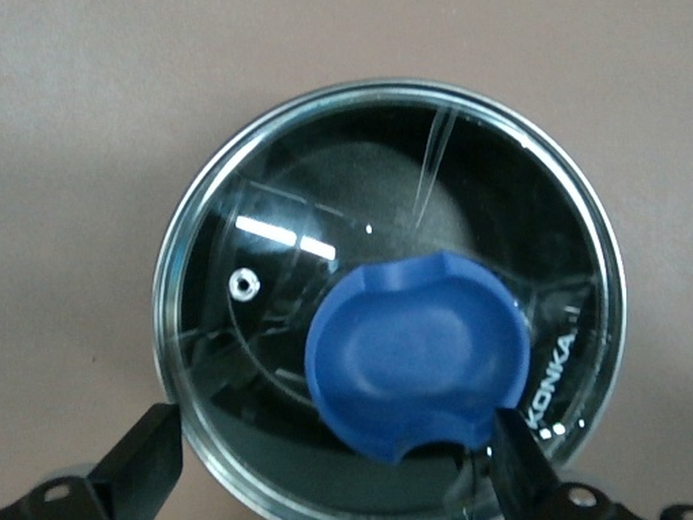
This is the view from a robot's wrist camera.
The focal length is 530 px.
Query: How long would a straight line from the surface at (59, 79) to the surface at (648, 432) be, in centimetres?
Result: 36.0 centimetres
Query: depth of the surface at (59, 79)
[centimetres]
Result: 26.1 centimetres
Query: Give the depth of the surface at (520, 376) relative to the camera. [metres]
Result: 0.146 metres
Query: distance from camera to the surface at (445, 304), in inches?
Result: 5.8 inches
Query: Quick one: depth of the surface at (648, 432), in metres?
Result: 0.286 metres
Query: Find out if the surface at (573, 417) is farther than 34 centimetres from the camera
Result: nope
